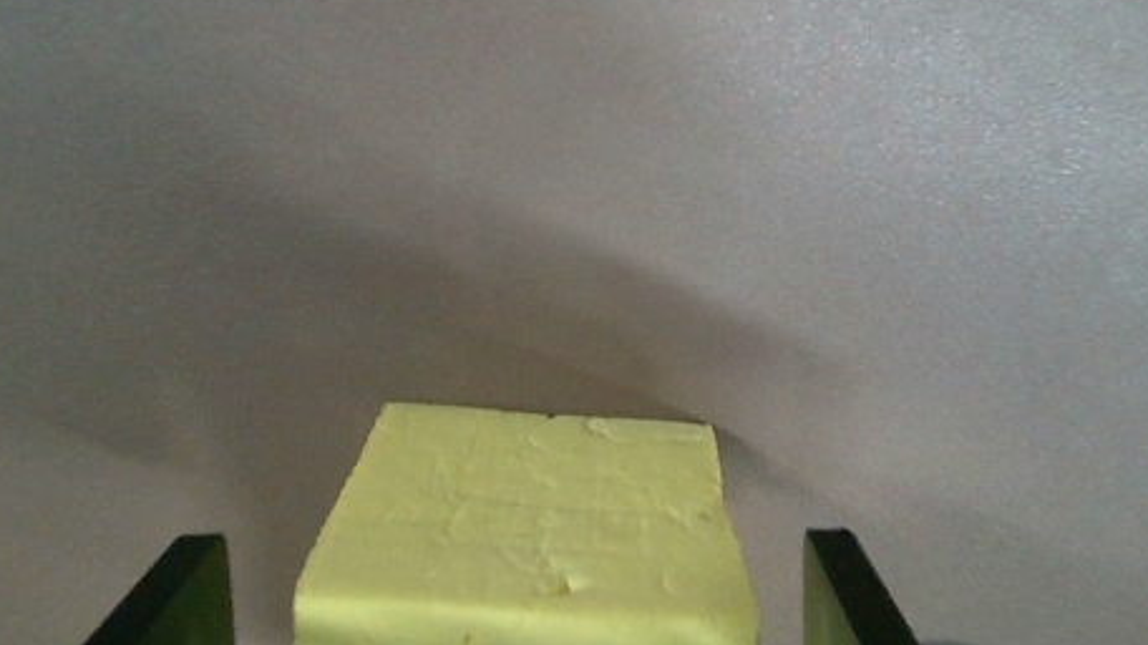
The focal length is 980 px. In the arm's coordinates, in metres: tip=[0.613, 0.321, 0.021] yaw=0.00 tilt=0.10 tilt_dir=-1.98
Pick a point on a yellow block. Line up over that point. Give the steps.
Yellow block: at (529, 600)
Spot straight below the gripper: (518, 542)
Error right in the picture ~ 0.006 m
Error up in the picture ~ 0.016 m (measured parallel to the ground, though from here the point appears below the landing spot)
Picture right, in the arm's axes = (cos(yaw), sin(yaw)) = (cos(0.00), sin(0.00)) = (1.000, 0.000)
Picture up, in the arm's axes = (-sin(yaw), cos(yaw)) = (0.000, 1.000)
Move = error right * picture right + error up * picture up = 0.006 * (1.000, 0.000) + 0.016 * (0.000, 1.000) = (0.006, 0.016) m
Goal = tip + move = (0.613, 0.321) + (0.006, 0.016) = (0.619, 0.337) m
Length of the move = sqrt(0.006**2 + 0.016**2) = 0.017 m
Lined up before moving (within 0.02 m)? 0.017 < 0.02, so yes
